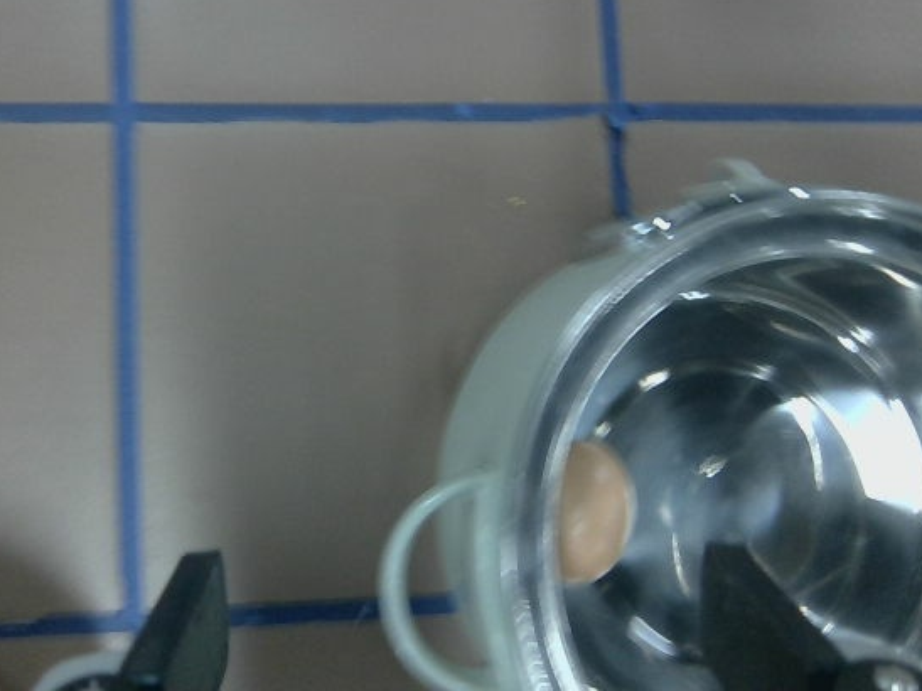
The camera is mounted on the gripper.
Along the gripper's forward direction, how far do the fingertips have left to the pot at (x=735, y=349)? [millimetres] Number only.
Answer: 191
lateral/vertical alignment correction for the pot at (x=735, y=349)
[millimetres] Number only. Positive means right and up.
Answer: (137, 9)
